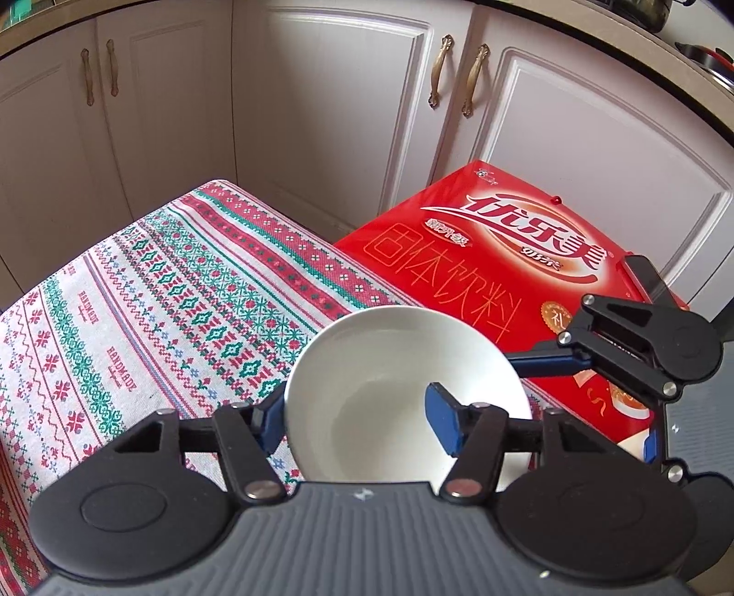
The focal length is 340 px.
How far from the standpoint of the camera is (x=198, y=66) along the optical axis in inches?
25.05

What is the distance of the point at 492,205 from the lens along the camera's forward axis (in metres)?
0.377

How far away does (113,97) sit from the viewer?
50.4cm

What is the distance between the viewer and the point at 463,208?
0.357 metres

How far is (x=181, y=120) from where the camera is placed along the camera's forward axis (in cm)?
70.8

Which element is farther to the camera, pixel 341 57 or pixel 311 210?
pixel 311 210

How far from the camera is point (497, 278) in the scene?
29.4cm

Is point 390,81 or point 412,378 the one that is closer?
point 412,378

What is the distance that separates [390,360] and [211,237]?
19.0 centimetres

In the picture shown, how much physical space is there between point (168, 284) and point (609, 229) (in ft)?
2.099

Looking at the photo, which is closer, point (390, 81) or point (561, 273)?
point (561, 273)

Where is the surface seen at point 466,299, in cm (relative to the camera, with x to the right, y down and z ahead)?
(8.4, -0.7, 27.2)

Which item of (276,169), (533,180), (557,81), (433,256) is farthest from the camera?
(276,169)

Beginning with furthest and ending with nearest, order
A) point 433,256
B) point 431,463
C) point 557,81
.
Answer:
point 557,81 → point 433,256 → point 431,463

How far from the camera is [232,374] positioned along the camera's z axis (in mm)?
192

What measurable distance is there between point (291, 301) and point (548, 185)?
1.660 ft

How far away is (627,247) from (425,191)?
413 mm

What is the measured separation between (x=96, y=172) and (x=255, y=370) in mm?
778

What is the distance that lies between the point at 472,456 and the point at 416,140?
2.092 ft

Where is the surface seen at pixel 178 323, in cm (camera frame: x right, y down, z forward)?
(-12.5, 1.0, 20.7)

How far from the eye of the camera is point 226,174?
0.971 m

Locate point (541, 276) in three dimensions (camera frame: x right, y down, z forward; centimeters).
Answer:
(17.7, -3.2, 30.9)

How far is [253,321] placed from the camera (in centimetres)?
21.7
